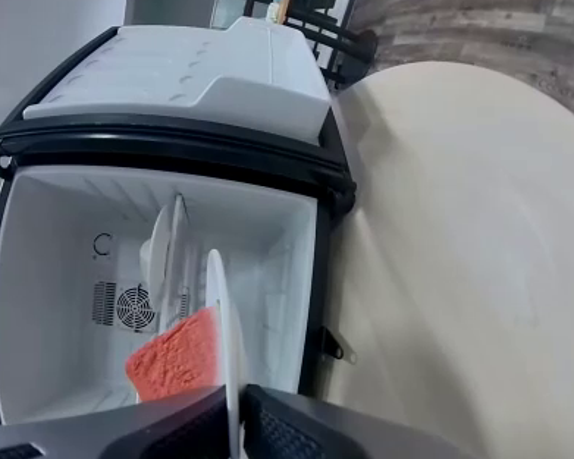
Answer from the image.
closest between the surface at (x=427, y=310) and the surface at (x=323, y=100): surface at (x=427, y=310)
the surface at (x=339, y=208) depth (from camera) (mm): 305
nearer item, the surface at (x=292, y=383) vs the surface at (x=426, y=383): surface at (x=426, y=383)
the surface at (x=80, y=365) observed depth (mm): 271
spatial distance the surface at (x=323, y=100) to the surface at (x=292, y=383) (mm): 331
the surface at (x=281, y=255) z distance from camera (mm): 359
